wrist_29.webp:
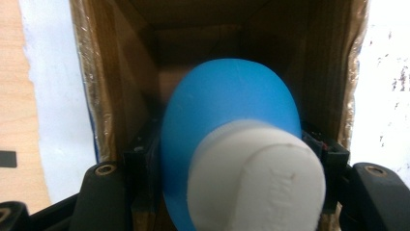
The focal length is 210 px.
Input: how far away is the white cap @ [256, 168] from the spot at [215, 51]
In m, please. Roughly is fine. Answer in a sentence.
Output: A straight line from the spot at [215, 51] to the white cap @ [256, 168] would be 0.20 m long.
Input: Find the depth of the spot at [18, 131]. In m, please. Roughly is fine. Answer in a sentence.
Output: The depth of the spot at [18, 131] is 0.25 m.
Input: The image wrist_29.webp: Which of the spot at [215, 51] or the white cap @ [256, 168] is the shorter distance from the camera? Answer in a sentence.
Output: Of the spot at [215, 51] and the white cap @ [256, 168], the lower depth value goes to the white cap @ [256, 168].
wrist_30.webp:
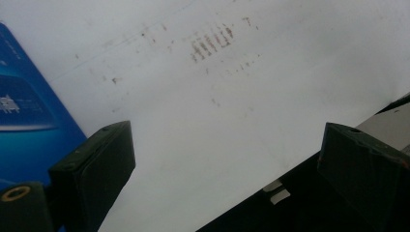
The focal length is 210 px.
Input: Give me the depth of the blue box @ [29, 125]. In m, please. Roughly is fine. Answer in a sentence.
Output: The image puts the blue box @ [29, 125] at a depth of 0.20 m.
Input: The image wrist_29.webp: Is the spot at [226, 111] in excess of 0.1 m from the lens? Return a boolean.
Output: false
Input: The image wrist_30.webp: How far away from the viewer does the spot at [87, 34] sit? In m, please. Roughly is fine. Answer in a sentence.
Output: Relative to the camera, the spot at [87, 34] sits at a depth of 0.28 m.
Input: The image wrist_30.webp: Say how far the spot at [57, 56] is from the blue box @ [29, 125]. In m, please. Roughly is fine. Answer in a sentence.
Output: Going straight from the spot at [57, 56] to the blue box @ [29, 125] covers 0.13 m.
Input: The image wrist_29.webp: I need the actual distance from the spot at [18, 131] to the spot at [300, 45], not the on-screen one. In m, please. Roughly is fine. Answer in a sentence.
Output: Taking depth into account, the spot at [18, 131] and the spot at [300, 45] are 0.31 m apart.
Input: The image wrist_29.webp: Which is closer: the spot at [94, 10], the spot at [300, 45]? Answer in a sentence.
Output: Of the spot at [94, 10] and the spot at [300, 45], the camera is closer to the spot at [94, 10].
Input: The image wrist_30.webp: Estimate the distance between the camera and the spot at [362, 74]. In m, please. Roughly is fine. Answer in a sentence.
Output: Relative to the camera, the spot at [362, 74] sits at a depth of 0.35 m.
